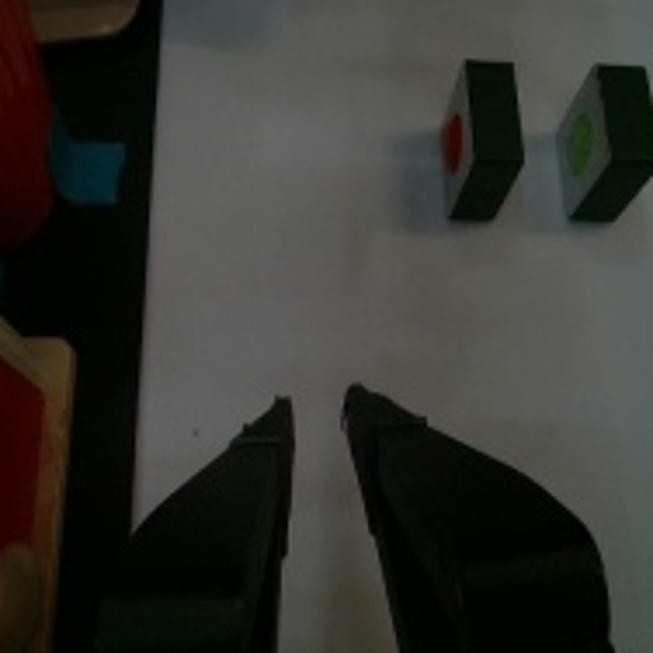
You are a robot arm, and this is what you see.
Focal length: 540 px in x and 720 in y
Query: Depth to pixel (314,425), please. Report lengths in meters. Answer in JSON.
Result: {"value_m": 0.214}
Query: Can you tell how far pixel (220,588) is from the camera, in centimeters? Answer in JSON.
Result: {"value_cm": 7.1}
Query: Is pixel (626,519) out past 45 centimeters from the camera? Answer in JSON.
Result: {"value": false}
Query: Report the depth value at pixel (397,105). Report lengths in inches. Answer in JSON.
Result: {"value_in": 10.0}
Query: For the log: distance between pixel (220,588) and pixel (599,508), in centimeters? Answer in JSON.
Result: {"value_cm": 18.9}
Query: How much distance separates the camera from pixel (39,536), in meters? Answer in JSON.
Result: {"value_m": 0.186}
